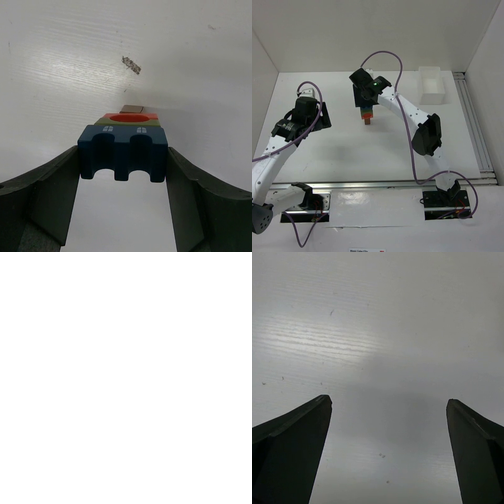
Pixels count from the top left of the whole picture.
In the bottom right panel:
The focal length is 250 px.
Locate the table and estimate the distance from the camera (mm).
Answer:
[353, 315], 342 mm

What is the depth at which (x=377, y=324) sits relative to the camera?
13.53 inches

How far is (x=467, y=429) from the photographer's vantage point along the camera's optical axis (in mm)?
105

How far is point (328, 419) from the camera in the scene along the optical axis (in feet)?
0.498

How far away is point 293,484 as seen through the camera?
0.101 m

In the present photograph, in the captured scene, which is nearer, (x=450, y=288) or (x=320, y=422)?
(x=320, y=422)

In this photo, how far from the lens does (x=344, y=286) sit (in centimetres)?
33.9

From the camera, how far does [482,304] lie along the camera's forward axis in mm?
345

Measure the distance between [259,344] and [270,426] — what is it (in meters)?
0.278

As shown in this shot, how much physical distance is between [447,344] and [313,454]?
0.274 meters

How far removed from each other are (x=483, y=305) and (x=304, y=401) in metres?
0.288

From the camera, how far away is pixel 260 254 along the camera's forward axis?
33.3cm

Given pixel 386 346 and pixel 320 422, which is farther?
pixel 386 346

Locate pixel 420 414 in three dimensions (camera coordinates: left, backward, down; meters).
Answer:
(-0.061, -0.354, 0.053)

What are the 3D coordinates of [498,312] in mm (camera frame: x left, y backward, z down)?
(-176, -347, -95)

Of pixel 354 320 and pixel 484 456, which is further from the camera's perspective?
pixel 354 320

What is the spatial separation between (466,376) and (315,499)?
27.8 cm

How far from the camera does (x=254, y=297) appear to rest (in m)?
0.337
